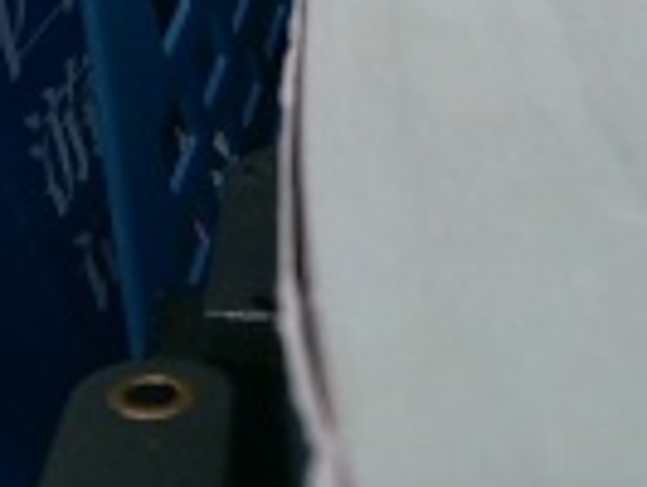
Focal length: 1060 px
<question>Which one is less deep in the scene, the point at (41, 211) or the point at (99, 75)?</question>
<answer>The point at (99, 75).</answer>
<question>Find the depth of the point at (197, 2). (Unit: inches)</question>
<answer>6.0 inches.</answer>
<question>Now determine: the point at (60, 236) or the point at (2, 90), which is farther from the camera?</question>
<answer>The point at (60, 236).</answer>
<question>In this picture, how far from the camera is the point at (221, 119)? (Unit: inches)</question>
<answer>6.6 inches.</answer>
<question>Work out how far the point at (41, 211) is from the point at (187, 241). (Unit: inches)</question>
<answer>1.9 inches.</answer>
